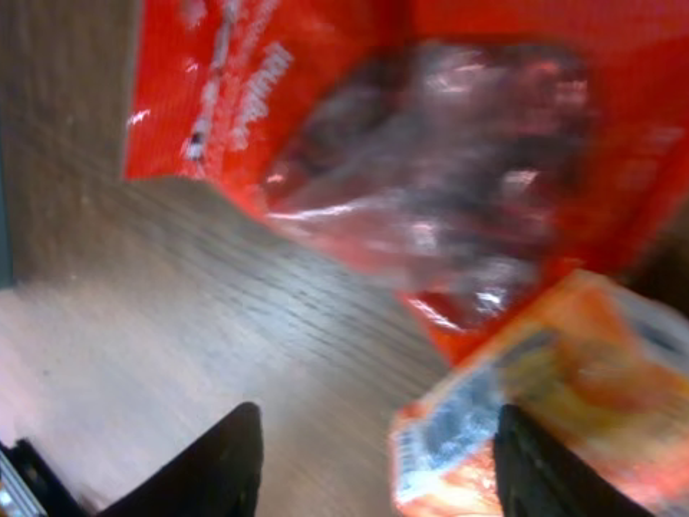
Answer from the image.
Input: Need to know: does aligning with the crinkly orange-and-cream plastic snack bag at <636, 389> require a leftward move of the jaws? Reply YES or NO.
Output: NO
